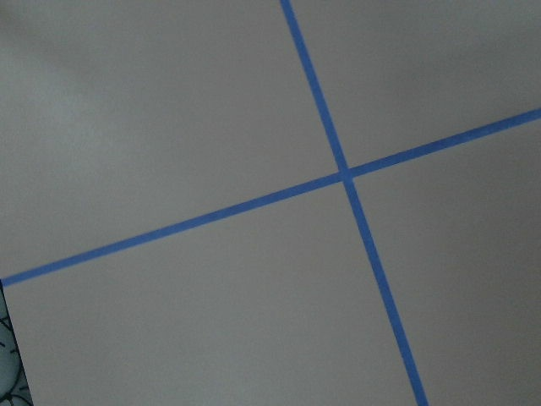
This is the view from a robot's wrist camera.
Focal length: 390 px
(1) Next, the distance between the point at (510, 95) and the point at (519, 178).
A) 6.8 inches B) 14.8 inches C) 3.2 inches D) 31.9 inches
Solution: C)
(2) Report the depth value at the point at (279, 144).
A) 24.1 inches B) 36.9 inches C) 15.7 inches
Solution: C)
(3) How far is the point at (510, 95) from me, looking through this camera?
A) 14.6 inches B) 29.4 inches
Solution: A)
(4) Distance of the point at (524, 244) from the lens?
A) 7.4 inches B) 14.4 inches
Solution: B)
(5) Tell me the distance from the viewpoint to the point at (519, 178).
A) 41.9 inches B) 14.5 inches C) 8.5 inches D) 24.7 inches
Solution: B)
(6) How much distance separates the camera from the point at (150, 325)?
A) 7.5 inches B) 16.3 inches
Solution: B)
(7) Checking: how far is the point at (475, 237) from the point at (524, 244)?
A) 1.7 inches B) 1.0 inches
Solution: A)
